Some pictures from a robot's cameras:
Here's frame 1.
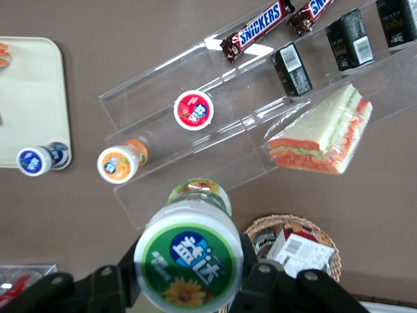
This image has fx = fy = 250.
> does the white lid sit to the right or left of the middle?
left
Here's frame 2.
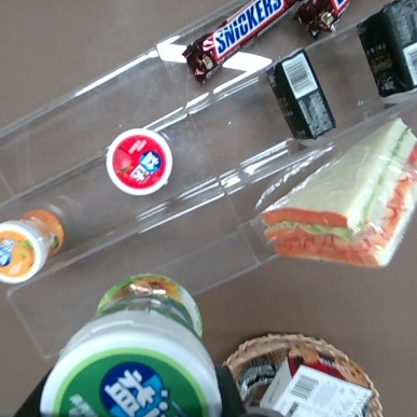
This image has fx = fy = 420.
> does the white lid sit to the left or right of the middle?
left
